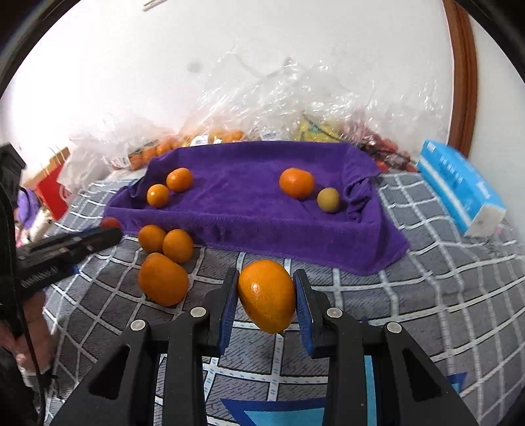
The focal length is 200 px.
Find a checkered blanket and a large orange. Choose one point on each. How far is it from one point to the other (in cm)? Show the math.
Checkered blanket: pixel (426, 295), depth ≈ 11.5 cm
Large orange: pixel (266, 295), depth ≈ 9.6 cm
Gap in the image plane ≈ 12.8 cm
Depth gap = 11.5 − 9.6 = 1.9 cm
Distance = √(gap in the image plane² + depth gap²) = √(12.8² + 1.9²) = 12.9 cm
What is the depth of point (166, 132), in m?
0.434
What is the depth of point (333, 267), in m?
0.165
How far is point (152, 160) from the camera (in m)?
0.304
